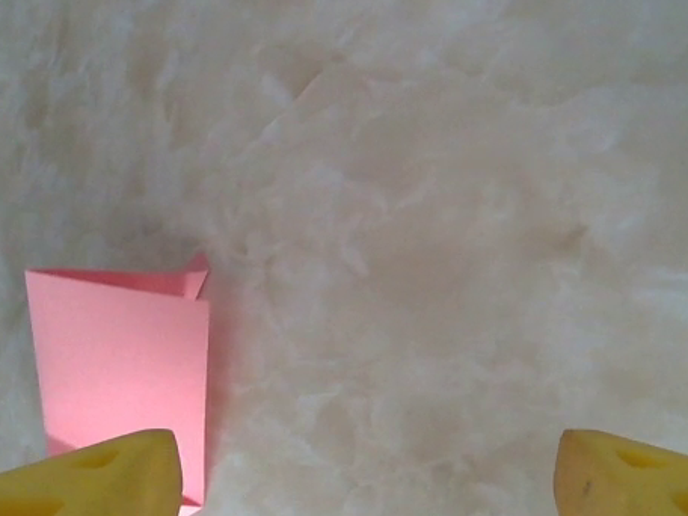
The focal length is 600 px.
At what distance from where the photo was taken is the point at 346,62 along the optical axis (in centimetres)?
25.3

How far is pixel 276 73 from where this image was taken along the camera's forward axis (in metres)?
0.279

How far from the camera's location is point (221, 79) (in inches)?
11.99

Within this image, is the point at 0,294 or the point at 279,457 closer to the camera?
the point at 279,457

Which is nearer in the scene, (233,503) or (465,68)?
(465,68)

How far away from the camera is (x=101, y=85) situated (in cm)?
37.8

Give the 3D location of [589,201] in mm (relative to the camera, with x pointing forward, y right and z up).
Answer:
(186, 78, 18)

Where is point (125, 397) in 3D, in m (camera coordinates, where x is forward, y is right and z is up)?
(0.283, -0.102, -0.065)

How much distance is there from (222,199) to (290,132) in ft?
0.170

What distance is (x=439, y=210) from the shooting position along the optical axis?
219 mm

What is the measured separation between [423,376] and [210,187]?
150 millimetres

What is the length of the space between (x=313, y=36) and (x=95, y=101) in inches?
7.23

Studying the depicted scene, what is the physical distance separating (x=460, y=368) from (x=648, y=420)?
0.061 meters

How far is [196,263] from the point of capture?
303 mm

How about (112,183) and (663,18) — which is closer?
(663,18)

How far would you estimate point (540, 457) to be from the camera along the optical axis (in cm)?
18.8

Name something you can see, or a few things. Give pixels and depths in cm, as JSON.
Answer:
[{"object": "paper", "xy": [121, 358], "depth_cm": 27.7}]

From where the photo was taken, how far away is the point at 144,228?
13.16 inches
